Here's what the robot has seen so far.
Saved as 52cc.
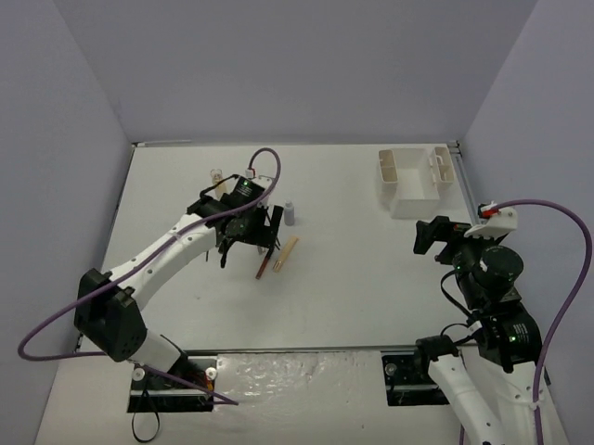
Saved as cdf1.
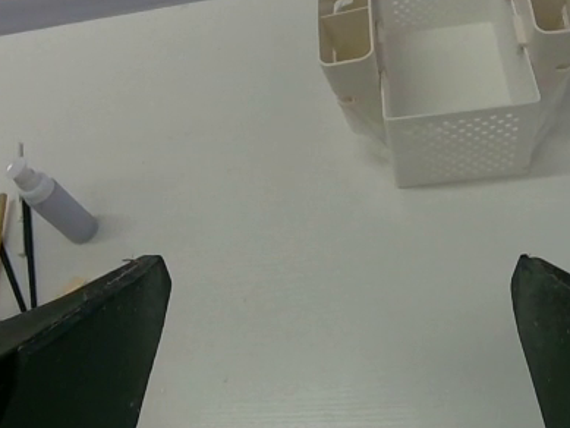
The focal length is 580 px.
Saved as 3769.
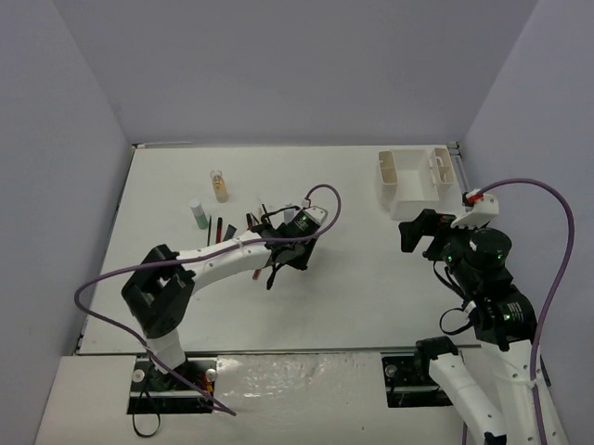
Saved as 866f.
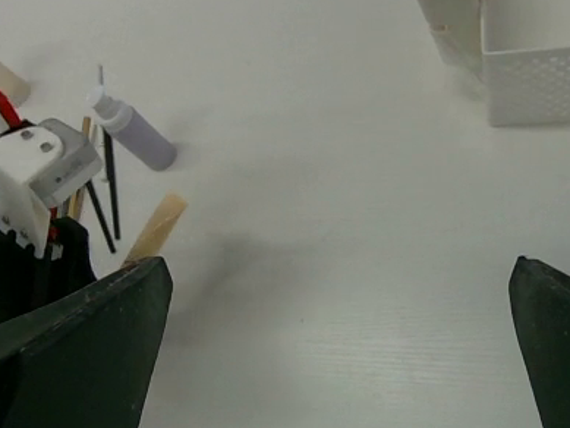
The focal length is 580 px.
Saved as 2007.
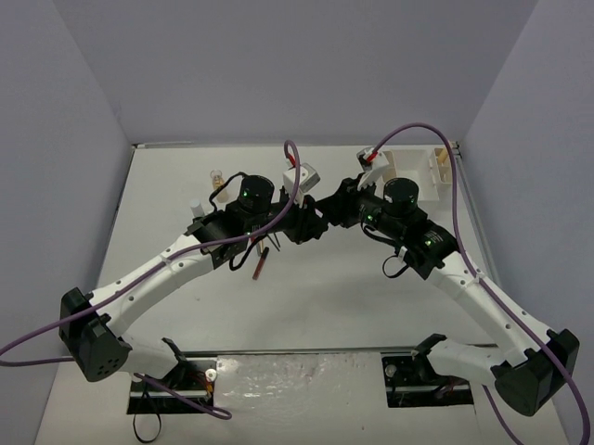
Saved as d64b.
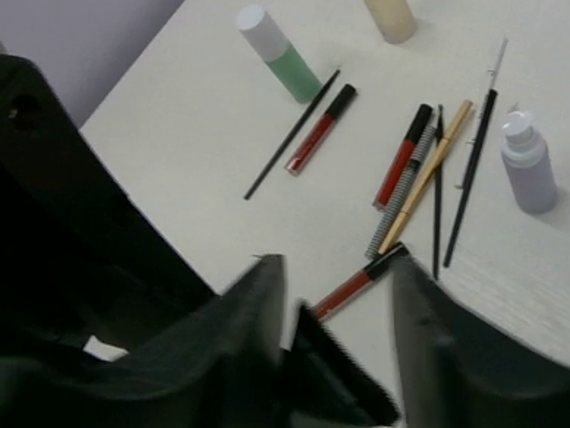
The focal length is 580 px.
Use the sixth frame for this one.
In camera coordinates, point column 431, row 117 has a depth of 50.4 centimeters.
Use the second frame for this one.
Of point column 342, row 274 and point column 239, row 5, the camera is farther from point column 239, row 5.
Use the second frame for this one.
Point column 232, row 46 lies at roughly 66.8 centimeters from the camera.
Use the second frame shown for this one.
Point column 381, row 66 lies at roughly 46.4 centimeters from the camera.
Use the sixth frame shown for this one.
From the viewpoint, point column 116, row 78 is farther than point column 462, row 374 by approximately 71.4 centimeters.
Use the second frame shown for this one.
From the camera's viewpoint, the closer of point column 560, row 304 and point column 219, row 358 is point column 560, row 304.
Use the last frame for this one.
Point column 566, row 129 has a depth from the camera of 44.0 centimeters.
